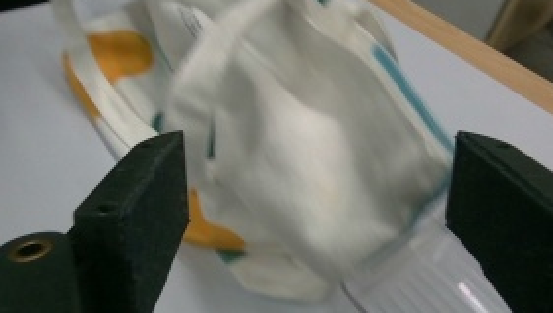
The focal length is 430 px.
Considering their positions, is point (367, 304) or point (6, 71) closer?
point (367, 304)

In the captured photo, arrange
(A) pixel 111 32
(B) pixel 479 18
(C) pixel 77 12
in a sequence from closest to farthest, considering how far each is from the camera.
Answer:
(A) pixel 111 32 → (C) pixel 77 12 → (B) pixel 479 18

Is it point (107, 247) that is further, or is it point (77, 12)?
point (77, 12)

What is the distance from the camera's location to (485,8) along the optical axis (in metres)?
1.43

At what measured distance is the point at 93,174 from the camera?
345mm

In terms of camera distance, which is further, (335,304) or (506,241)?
(335,304)

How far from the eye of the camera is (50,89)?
1.327ft

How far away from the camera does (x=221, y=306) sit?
0.29 metres

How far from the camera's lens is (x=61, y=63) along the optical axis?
42.5 cm

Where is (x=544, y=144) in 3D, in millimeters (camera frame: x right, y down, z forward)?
(266, -12, 418)

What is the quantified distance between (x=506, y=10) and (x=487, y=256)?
1562 mm

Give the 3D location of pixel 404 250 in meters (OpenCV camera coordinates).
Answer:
(0.096, 0.071, 0.324)

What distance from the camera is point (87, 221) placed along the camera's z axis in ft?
0.22

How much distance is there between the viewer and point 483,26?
1.46 m

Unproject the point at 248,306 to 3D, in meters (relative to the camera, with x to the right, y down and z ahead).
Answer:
(-0.018, 0.098, 0.288)

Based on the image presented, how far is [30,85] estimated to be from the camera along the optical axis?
405 mm

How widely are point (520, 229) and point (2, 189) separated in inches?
14.02

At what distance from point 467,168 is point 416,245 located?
0.25 meters

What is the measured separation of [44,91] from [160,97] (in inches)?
4.52

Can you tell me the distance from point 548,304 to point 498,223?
0.02m

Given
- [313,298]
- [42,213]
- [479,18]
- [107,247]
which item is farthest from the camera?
[479,18]

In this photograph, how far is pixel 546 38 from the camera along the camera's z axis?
66.13 inches

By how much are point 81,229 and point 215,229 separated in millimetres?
220
